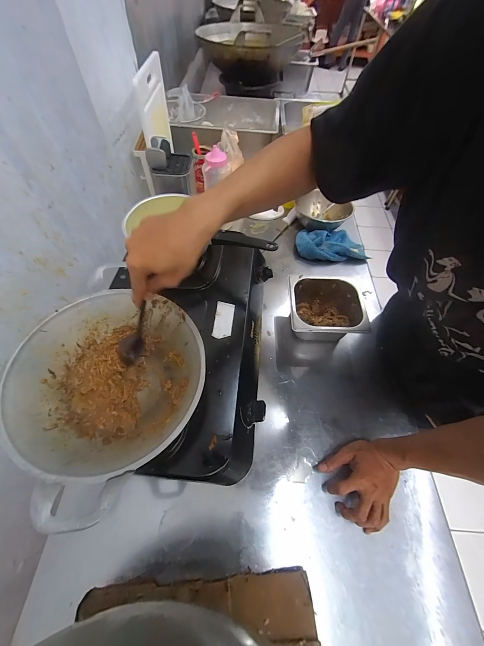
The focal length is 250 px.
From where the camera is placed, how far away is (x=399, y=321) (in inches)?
22.76

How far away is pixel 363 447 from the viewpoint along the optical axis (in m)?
0.484

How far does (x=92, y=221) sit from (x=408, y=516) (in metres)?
1.071

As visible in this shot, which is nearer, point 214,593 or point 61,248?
point 214,593

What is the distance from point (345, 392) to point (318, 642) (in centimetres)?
38.9

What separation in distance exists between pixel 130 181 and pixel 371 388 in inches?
34.24

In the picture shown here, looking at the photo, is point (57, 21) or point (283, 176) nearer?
point (283, 176)

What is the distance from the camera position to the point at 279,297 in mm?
788

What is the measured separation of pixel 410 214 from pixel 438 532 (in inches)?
21.46

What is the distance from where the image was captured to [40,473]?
0.959 ft

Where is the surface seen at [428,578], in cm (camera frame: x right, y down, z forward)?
(31.1, 42.5, 41.4)

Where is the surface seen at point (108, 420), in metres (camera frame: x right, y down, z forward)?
(-0.210, 0.153, 0.391)

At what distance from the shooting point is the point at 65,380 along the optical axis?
1.328 ft

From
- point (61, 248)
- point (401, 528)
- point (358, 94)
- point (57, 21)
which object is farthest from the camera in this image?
point (61, 248)

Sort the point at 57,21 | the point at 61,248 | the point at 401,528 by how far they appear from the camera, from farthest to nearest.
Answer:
the point at 61,248 > the point at 57,21 > the point at 401,528

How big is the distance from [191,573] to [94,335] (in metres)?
0.437

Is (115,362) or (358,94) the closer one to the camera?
(358,94)

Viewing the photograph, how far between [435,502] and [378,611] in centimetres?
20.4

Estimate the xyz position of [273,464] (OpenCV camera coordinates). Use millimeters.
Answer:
(64, 282, 497)

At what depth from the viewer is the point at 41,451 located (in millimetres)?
318

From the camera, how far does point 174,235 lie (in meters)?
0.299

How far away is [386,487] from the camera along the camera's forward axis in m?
0.450

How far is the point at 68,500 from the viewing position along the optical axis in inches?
10.72
